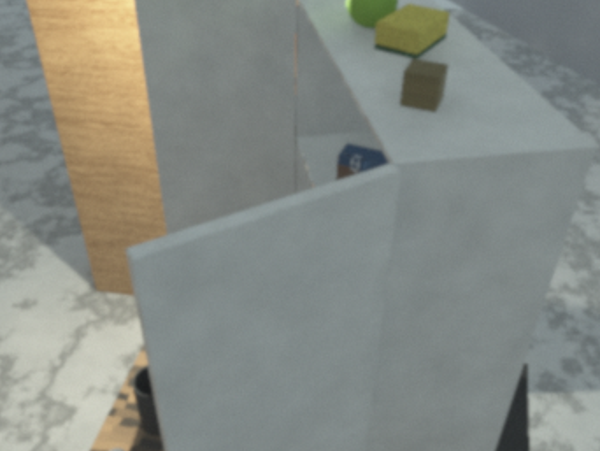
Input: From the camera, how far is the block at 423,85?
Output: ~596 mm.
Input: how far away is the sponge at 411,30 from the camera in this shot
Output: ~701 mm.
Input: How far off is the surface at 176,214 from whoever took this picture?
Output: ~1118 mm.
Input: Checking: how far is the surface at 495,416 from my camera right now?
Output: ~787 mm.
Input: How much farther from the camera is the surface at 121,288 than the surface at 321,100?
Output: ~1330 mm.
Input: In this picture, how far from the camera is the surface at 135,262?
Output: ~428 mm.
